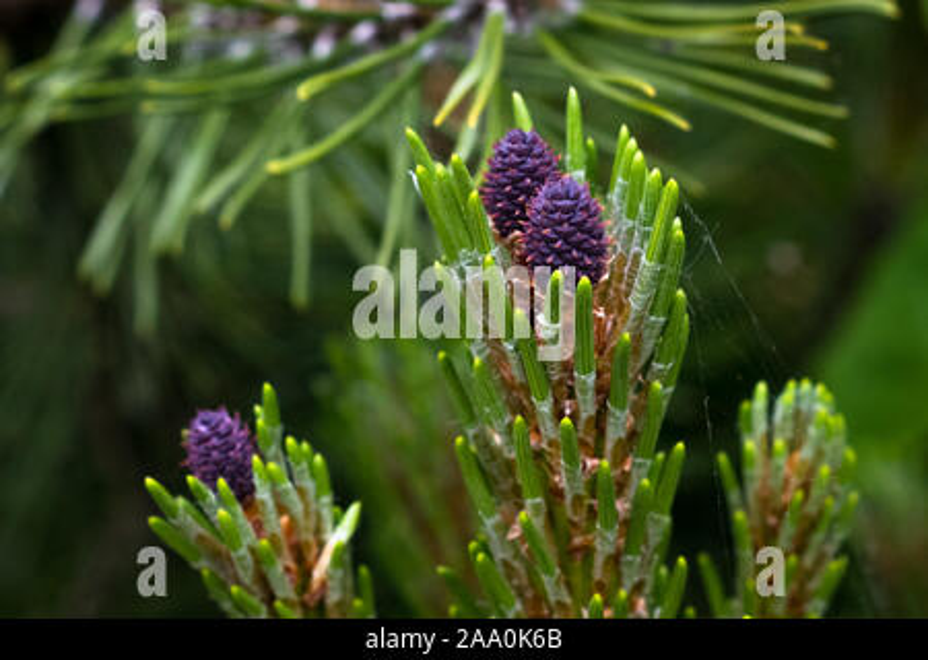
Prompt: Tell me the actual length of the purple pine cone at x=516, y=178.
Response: 0.011 m

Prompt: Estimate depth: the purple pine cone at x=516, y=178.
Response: 0.166 m

